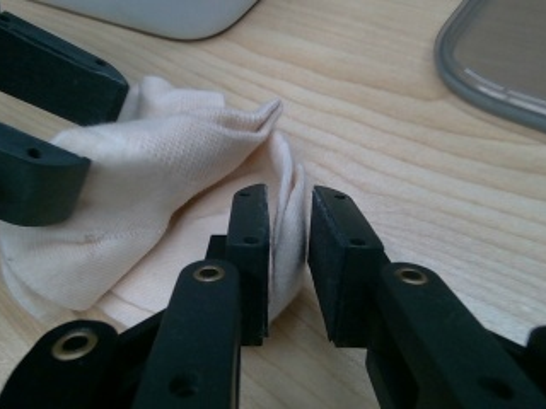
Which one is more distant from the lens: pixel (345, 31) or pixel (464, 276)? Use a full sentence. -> As for pixel (345, 31) and pixel (464, 276), the farther away is pixel (345, 31).
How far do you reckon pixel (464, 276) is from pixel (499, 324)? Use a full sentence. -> From pixel (464, 276) to pixel (499, 324) it is 16 mm.
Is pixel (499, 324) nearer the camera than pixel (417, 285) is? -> no
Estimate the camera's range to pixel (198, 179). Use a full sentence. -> Looking through the camera, pixel (198, 179) is about 101 mm away.
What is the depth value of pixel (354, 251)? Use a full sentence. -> The camera is separated from pixel (354, 251) by 71 mm.
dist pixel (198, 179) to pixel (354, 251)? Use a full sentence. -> A string stretched from pixel (198, 179) to pixel (354, 251) would measure 49 mm.
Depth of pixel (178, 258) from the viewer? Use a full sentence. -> The scene depth at pixel (178, 258) is 108 mm.
